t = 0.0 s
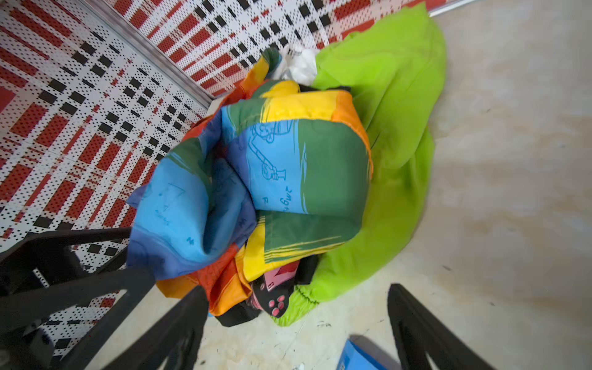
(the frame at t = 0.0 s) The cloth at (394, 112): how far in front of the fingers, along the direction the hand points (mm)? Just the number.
162

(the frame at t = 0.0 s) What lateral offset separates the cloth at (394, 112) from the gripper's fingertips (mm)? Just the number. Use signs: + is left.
-102

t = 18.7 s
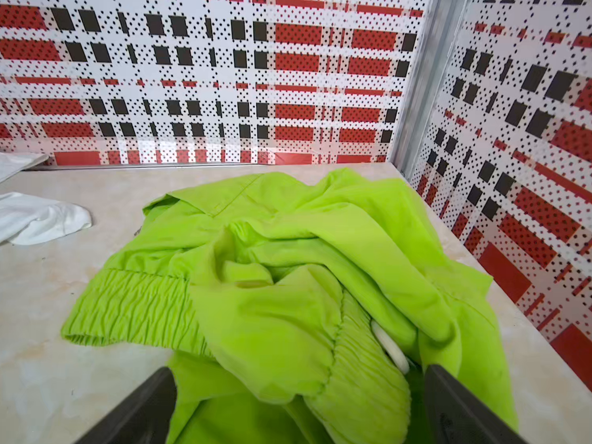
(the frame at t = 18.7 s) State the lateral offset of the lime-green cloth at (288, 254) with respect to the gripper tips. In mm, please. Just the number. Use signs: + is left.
7

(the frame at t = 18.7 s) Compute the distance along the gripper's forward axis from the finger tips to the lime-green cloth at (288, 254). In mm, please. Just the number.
84

